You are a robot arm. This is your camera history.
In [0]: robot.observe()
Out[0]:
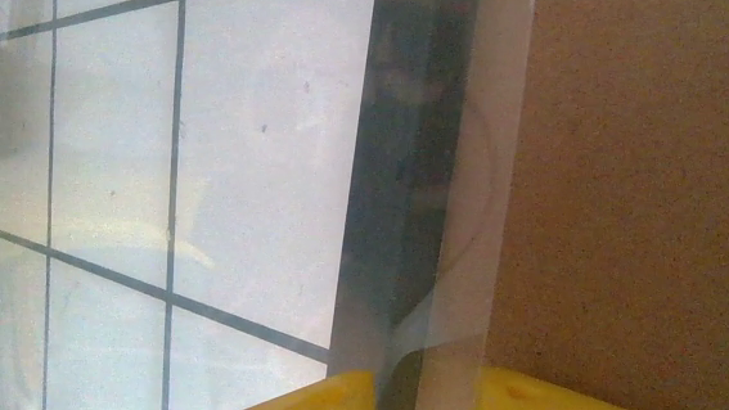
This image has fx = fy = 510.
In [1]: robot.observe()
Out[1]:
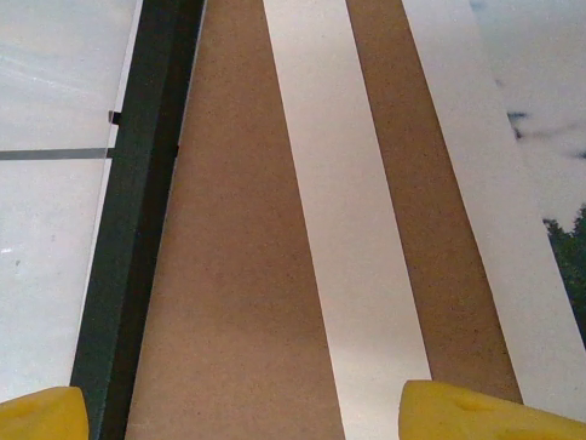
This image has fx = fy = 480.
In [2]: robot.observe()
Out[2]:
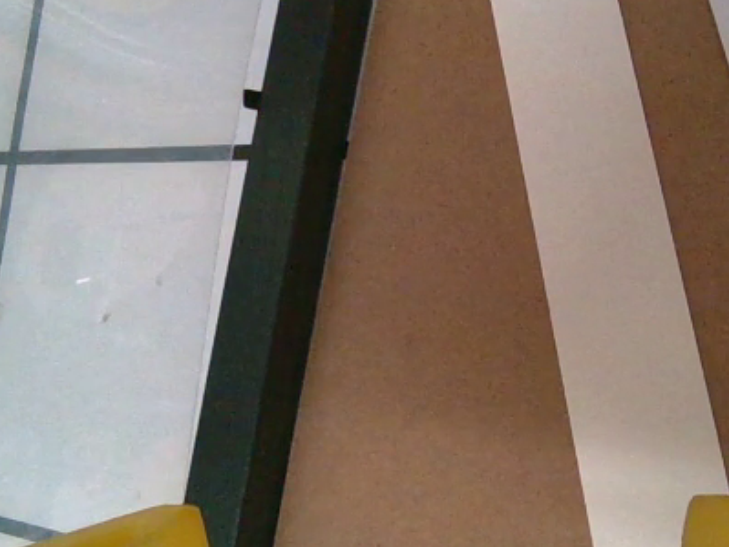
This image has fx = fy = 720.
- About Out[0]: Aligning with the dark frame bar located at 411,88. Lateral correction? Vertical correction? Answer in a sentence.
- Aligning the claw with the dark frame bar located at 411,88 in the gripper's own frame takes 2 mm to the left and 46 mm up.
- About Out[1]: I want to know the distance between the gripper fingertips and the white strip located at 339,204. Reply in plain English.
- Distance from the fingertips to the white strip located at 339,204: 70 mm.
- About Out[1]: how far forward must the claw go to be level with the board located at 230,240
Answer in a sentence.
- Along the gripper's pointing direction, the board located at 230,240 lies ahead of the fingertips by 66 mm.
